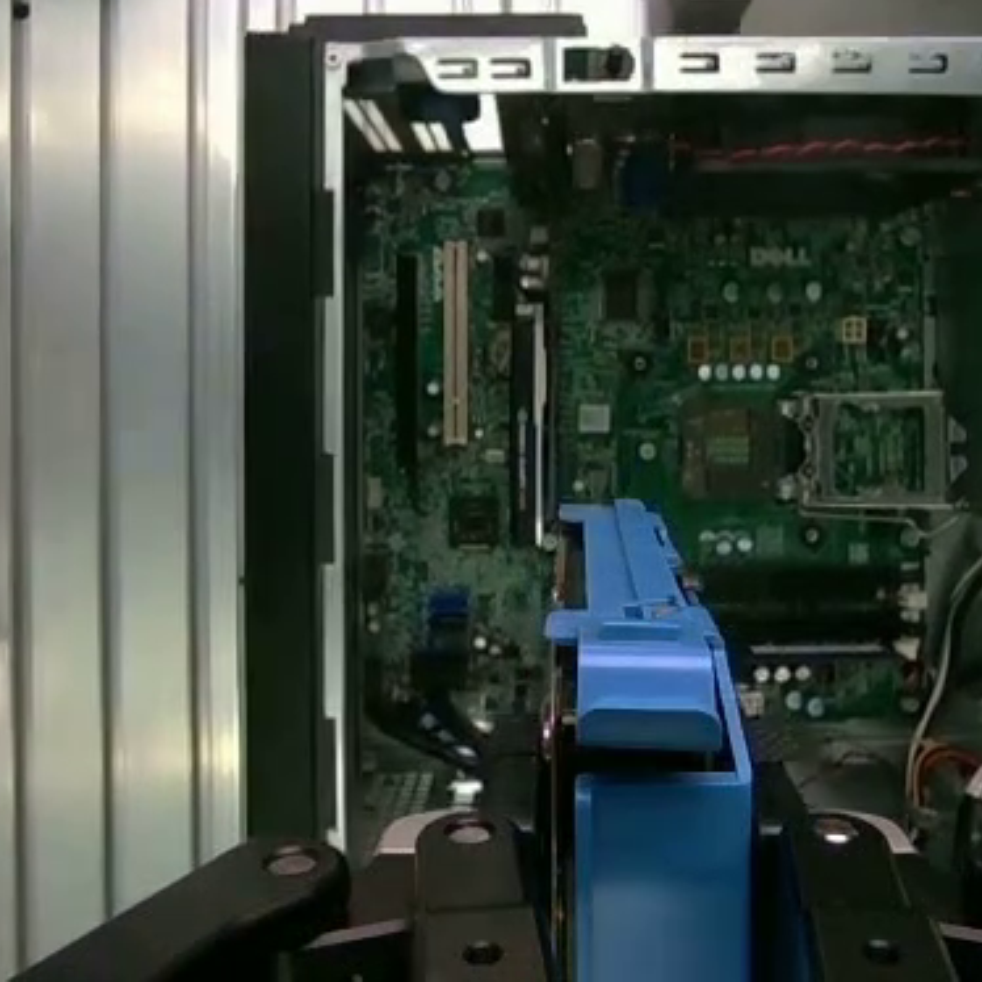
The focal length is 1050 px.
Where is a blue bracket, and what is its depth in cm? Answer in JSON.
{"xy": [662, 836], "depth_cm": 12.5}
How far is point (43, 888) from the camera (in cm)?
46.5
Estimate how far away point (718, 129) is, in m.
0.31
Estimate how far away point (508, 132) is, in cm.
40.9
